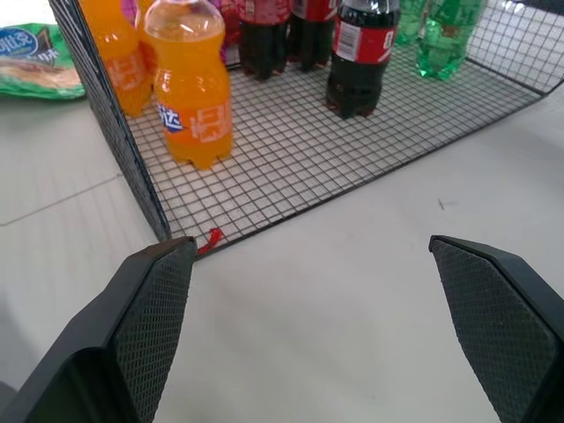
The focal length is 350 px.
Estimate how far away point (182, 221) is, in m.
0.282
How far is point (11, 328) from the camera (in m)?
0.219
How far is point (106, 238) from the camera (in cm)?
27.0
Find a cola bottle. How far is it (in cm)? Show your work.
Position in the image: (367, 22)
Opposite edges: (332, 53), (388, 61)
Size in pixels = sqrt((388 - 332)^2 + (61 - 53)^2) = 57 px
Physical size ≈ 5.6 cm
Depth = focal length * physical size / size in pixels = 350 * 5.6 / 57 = 34.4 cm
